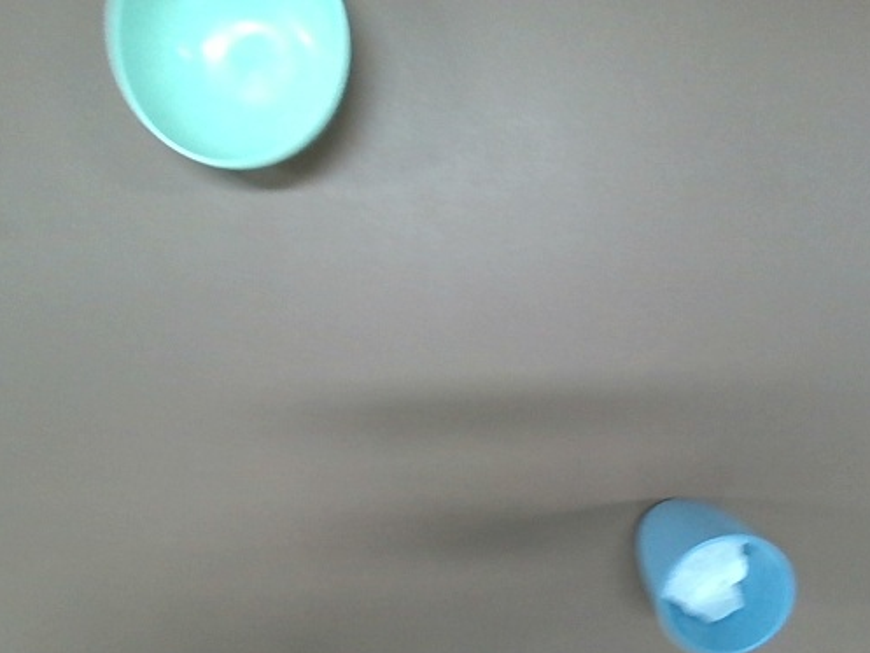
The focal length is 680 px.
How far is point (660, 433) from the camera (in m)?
0.48
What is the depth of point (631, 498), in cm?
49.4
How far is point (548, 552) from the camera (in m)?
0.50
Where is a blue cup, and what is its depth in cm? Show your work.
Position in the image: (676, 529)
Opposite edges: (645, 514), (769, 638)
Size in the image = √((769 − 645)² + (638 − 514)²) = 175 px
Real size ≈ 11.2 cm
Distance from the camera = focal length × real size / size in the image = 680 × 11.2 / 175 = 43.5 cm
